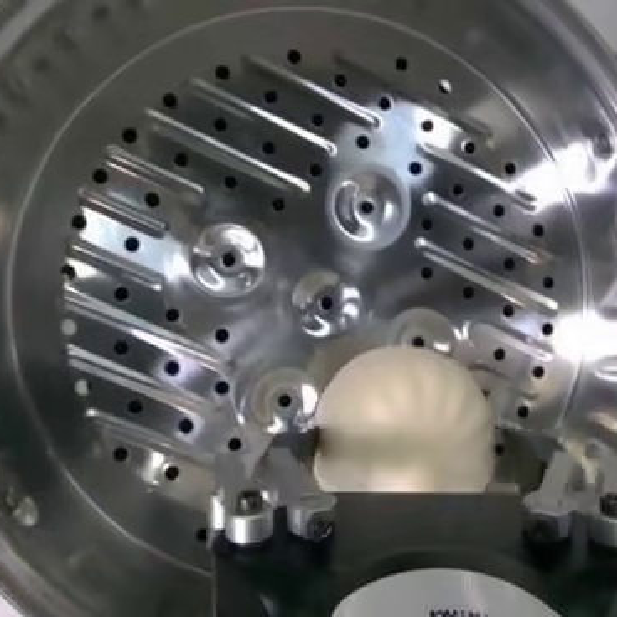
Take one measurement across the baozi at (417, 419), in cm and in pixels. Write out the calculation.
Physical size ≈ 7.5 cm
Endpoints: (316, 419), (492, 419)
Apparent size = 492 − 316 = 176 px
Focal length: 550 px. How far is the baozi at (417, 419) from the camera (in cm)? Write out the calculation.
Distance from the camera = focal length × physical size / apparent size = 550 × 7.5 / 176 = 23.4 cm
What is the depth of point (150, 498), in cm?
25.7
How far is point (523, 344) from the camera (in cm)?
29.4
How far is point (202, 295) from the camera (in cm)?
25.9
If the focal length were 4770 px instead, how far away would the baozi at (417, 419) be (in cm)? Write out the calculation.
Distance from the camera = focal length × physical size / apparent size = 4770 × 7.5 / 176 = 203.3 cm
